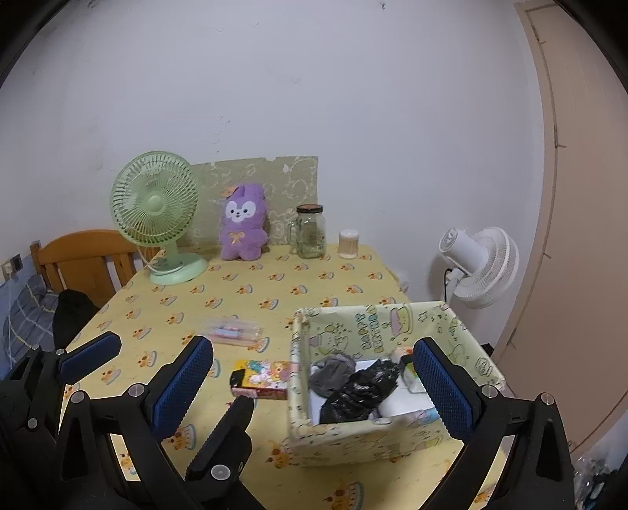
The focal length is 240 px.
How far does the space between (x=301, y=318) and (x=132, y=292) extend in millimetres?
503

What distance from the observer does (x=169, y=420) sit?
0.06 meters

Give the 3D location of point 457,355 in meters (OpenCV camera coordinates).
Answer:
(0.169, 0.099, 0.233)

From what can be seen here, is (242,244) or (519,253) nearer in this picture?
(242,244)

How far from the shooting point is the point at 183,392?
0.253ft

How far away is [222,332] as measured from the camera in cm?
36.2

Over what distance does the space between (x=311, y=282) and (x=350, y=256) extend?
179 millimetres

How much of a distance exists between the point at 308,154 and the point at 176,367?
70.4 centimetres

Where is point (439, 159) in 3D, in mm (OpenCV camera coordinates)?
(436, -380, 684)

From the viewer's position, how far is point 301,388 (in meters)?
0.18

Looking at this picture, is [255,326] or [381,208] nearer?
[255,326]

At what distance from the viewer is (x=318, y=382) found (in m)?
0.25

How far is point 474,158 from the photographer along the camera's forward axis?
0.68m

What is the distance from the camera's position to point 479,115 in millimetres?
603

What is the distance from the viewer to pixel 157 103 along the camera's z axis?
1.733 ft

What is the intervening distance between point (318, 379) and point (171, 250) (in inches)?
20.81

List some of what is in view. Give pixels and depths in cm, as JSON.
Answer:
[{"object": "yellow-green printed fabric basket", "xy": [377, 326], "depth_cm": 28.9}, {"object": "white fan", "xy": [479, 267], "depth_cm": 64.1}, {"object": "grey sock", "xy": [332, 373], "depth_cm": 25.4}, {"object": "crumpled black bag", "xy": [361, 392], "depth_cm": 21.7}]

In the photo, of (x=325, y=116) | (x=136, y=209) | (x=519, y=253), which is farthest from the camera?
(x=519, y=253)
